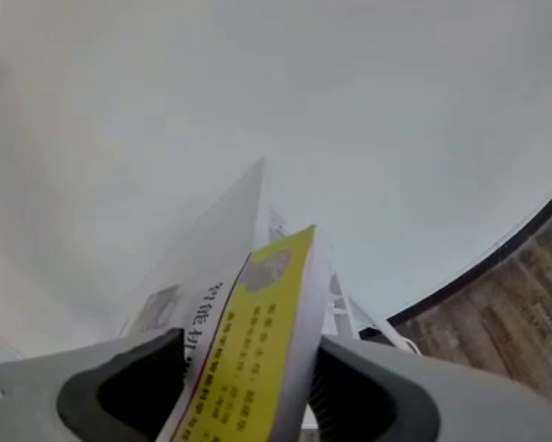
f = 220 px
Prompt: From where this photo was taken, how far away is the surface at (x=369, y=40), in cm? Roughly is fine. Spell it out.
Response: Thirty-two centimetres.

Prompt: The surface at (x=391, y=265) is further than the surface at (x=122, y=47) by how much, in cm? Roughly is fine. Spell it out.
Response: Thirty-two centimetres.

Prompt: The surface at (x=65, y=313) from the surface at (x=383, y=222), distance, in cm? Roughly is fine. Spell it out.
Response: One hundred thirty-five centimetres.

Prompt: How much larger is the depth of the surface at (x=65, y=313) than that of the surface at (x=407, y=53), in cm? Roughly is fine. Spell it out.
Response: Forty centimetres.

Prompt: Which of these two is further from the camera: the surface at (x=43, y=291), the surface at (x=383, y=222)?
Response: The surface at (x=43, y=291).

